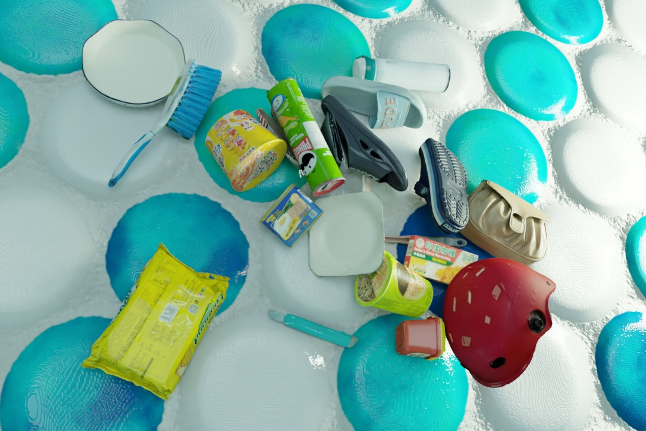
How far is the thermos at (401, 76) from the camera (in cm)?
127.7
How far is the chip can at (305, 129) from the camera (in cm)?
109.2
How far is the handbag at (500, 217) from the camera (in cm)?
118.5
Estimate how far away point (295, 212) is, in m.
1.052
